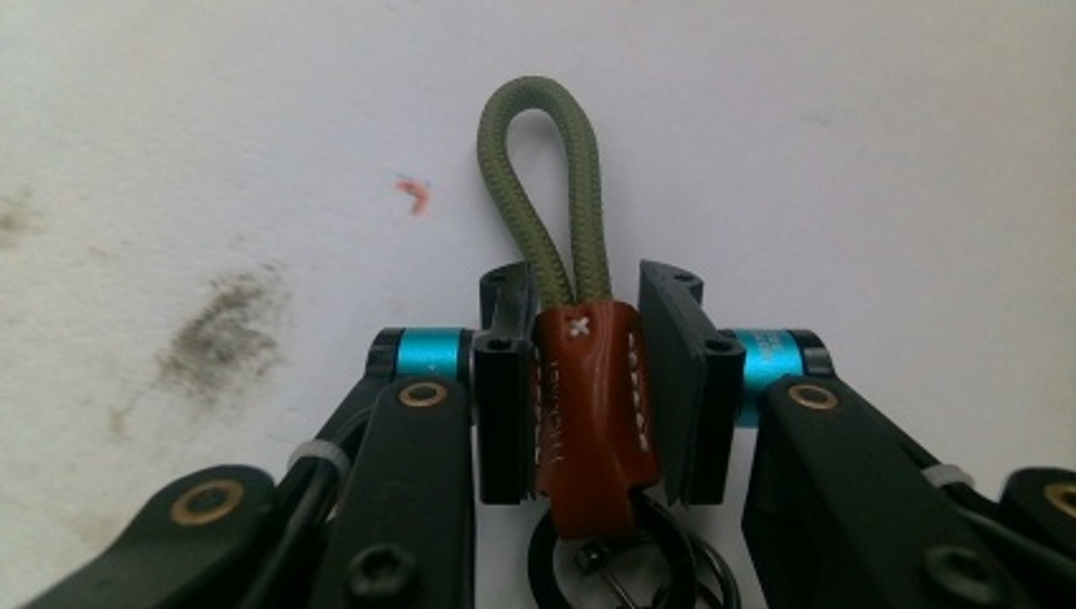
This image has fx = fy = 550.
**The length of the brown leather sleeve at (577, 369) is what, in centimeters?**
Approx. 4cm

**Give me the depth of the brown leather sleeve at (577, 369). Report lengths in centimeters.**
Approx. 9cm

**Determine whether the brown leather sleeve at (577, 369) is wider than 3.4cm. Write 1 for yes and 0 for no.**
0

